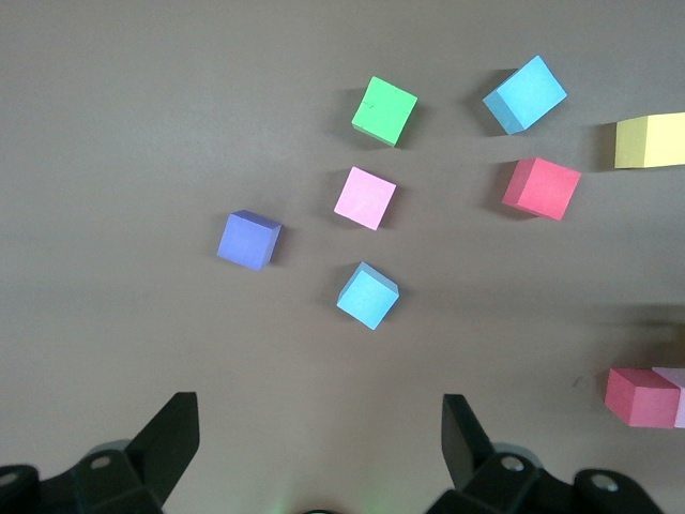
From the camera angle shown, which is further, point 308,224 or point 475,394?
point 475,394

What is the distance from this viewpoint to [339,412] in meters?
0.648

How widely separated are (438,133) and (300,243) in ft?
0.800

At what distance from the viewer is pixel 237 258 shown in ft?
1.792

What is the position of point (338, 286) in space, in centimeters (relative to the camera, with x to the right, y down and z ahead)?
(-1.0, 3.7, 60.8)

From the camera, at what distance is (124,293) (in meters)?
0.626

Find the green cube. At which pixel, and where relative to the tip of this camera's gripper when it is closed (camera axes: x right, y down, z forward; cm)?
(384,108), offset (5.7, -24.6, 33.4)

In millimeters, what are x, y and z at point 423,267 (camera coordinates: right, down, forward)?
(111, 8, 596)

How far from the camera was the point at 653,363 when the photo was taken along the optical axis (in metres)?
0.608

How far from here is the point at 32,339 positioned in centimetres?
64.9

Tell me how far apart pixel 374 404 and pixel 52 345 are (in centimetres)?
51.4

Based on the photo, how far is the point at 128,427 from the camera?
67.2 cm

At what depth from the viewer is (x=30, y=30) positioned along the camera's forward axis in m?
0.558

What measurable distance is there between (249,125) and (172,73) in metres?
0.125

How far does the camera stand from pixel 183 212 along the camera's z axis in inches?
23.49

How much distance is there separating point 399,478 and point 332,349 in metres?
0.245

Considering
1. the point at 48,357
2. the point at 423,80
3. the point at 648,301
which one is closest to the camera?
the point at 423,80

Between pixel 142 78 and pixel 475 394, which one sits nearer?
pixel 142 78
